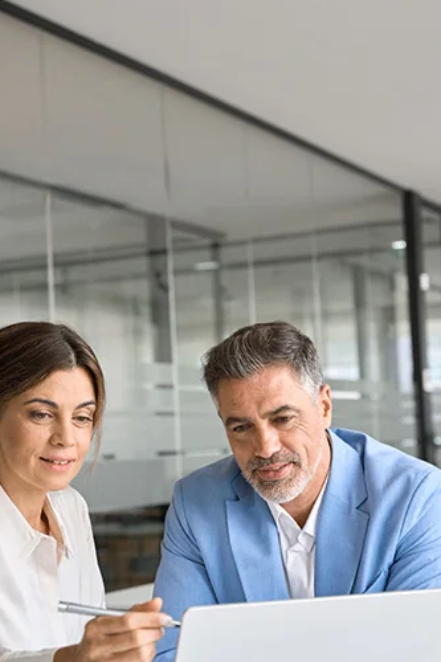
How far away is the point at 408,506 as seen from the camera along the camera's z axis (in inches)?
87.3

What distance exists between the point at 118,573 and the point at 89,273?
52.8 inches

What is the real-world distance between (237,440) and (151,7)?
326 cm

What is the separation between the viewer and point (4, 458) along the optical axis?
7.16ft

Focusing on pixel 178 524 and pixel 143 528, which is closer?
pixel 178 524

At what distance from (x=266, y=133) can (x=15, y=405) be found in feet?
17.4

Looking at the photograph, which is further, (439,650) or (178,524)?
(178,524)

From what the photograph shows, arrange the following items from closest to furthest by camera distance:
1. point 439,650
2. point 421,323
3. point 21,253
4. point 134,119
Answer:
point 439,650
point 21,253
point 134,119
point 421,323

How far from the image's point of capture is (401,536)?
2.21m

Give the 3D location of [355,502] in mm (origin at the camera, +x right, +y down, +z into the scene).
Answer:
(247, 313, 2283)

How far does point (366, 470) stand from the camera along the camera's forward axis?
2.34 m

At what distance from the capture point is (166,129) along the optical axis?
6.26 metres

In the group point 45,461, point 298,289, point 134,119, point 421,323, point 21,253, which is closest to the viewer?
point 45,461

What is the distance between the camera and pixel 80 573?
228 centimetres

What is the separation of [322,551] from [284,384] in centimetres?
31

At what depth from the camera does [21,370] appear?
85.6 inches

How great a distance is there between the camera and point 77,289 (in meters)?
5.42

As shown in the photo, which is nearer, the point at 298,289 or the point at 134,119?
the point at 134,119

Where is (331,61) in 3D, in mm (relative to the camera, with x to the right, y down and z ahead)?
(531, -1287, 6035)

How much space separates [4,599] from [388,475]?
2.40 feet

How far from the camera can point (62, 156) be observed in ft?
17.7

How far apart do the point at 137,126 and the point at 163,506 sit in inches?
71.7

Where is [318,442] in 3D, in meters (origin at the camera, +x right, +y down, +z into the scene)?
(0.18, 0.21, 2.32)
